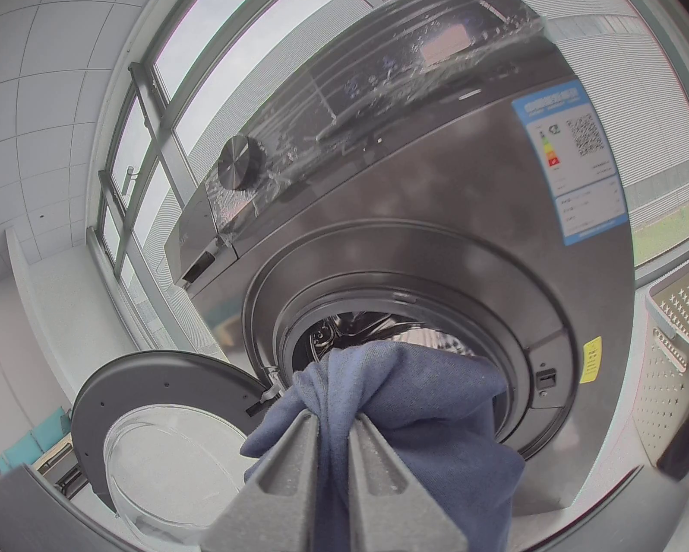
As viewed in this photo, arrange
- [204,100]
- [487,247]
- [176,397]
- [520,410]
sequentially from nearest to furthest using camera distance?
[487,247]
[520,410]
[176,397]
[204,100]

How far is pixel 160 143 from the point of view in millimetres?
1121

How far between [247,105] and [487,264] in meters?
1.36

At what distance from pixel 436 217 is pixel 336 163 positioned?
90 mm

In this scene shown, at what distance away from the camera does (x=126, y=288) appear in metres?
2.57

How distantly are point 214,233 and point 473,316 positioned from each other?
0.984ft

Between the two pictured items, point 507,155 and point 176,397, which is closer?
point 507,155

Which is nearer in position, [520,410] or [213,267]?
[520,410]

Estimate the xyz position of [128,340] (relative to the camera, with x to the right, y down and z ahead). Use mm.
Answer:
(-3255, 935, 2398)

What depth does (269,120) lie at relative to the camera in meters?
0.18

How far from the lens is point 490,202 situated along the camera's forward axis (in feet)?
0.47

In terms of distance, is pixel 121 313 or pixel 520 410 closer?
pixel 520 410

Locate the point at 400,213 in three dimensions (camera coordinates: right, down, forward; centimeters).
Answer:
(4.5, -4.9, 17.3)

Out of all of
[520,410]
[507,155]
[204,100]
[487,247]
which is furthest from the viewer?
[204,100]

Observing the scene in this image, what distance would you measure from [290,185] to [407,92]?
0.12 metres

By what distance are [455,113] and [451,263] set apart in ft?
0.37

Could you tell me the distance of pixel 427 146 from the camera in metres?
0.15

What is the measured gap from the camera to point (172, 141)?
118.1 centimetres

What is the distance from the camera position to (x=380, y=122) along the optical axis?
147mm

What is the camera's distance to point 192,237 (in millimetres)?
284

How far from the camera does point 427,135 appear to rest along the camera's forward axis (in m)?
0.14

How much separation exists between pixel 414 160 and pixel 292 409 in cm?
17.3

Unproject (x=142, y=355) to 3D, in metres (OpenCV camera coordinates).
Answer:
(-0.317, 0.121, 0.259)
